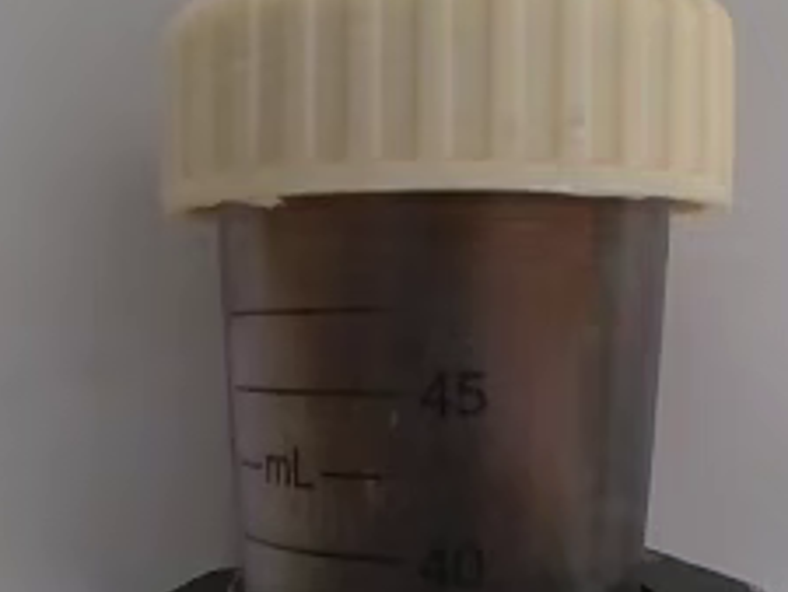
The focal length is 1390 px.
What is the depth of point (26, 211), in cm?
10.0
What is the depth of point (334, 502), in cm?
7.8
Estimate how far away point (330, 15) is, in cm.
7.0
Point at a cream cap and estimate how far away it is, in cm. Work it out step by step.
Location: (432, 71)
Opposite edges: (168, 84), (732, 76)
Span in pixels = √((732 − 168)² + (84 − 76)²) = 564 px
Physical span ≈ 3.1 cm
Depth = focal length × physical span / span in pixels = 1390 × 3.1 / 564 = 7.6 cm
